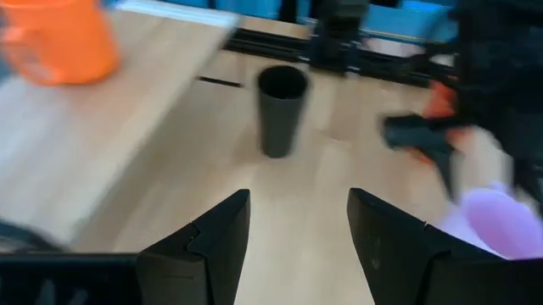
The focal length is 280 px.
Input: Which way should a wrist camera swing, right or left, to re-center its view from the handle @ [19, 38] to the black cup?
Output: right
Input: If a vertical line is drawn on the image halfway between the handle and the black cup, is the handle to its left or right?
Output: left
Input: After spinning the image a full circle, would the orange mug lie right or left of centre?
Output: left
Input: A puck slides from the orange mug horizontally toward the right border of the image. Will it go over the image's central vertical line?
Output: yes
